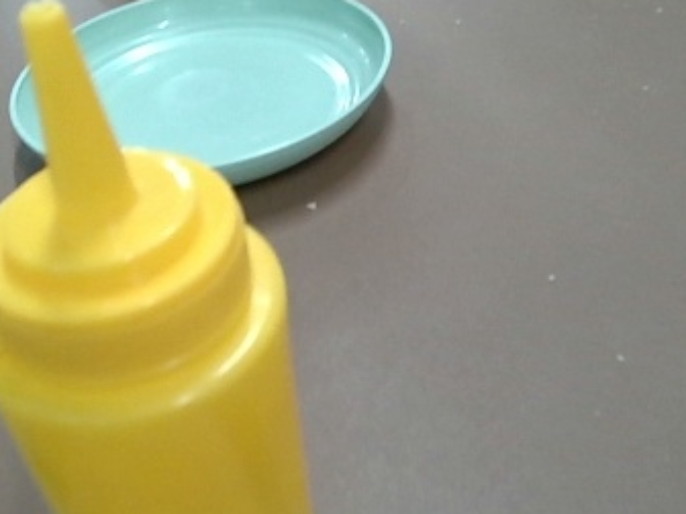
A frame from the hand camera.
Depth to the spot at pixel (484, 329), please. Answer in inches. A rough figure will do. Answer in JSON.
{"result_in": 11}

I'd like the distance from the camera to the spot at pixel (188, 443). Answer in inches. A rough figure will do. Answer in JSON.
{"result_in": 4}

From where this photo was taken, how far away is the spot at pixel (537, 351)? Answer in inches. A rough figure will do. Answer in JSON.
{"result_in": 11}

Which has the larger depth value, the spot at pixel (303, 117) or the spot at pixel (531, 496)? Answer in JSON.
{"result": "spot at pixel (303, 117)"}

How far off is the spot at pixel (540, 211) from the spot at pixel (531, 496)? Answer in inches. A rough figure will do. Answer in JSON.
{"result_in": 5}

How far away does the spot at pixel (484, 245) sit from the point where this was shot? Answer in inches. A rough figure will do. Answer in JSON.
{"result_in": 13}

